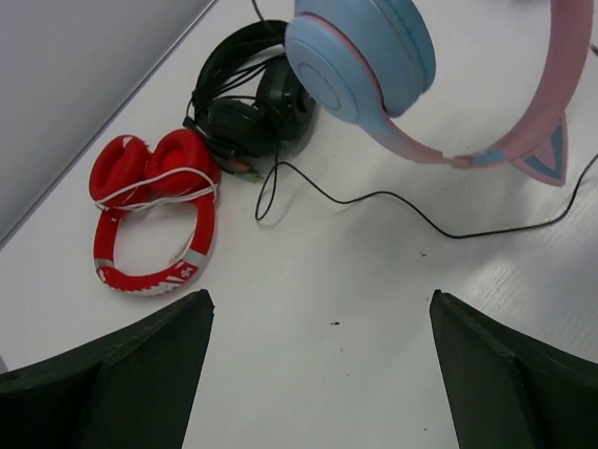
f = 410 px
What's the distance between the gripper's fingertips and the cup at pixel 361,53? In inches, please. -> 5.2
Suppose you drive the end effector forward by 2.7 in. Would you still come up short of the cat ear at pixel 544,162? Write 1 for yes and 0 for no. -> 1
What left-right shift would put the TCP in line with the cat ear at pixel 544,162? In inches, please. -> right: 6.2
